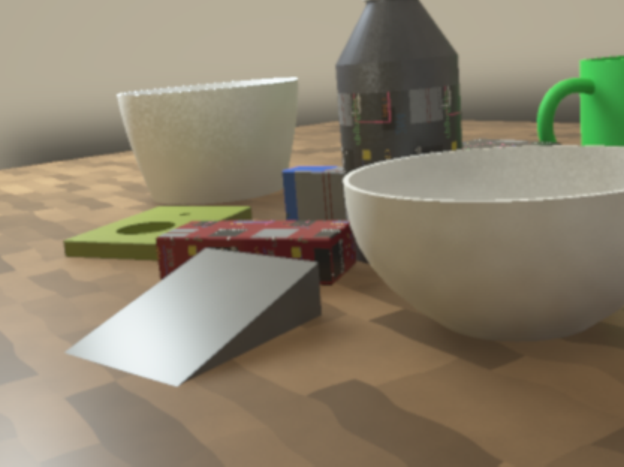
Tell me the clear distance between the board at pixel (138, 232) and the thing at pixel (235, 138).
Approximately 4.9cm
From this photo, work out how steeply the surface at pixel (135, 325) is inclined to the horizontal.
Approximately 15 degrees
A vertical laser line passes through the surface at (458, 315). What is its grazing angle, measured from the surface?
Approximately 44 degrees
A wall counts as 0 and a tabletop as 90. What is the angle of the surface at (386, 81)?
Approximately 0 degrees
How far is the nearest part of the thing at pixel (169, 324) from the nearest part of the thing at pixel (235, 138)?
Approximately 22.9cm
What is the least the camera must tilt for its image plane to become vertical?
Approximately 13 degrees
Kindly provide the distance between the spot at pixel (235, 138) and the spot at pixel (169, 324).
Approximately 29.5cm
